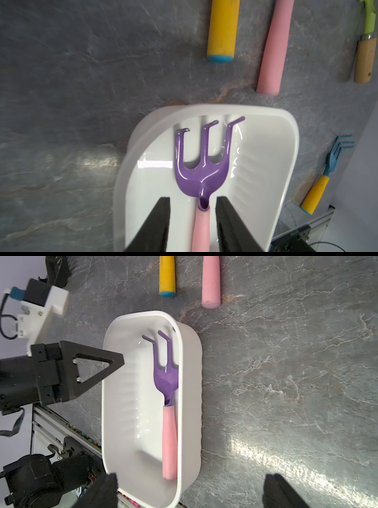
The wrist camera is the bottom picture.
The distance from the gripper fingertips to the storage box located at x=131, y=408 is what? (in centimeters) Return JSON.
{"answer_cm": 31.2}
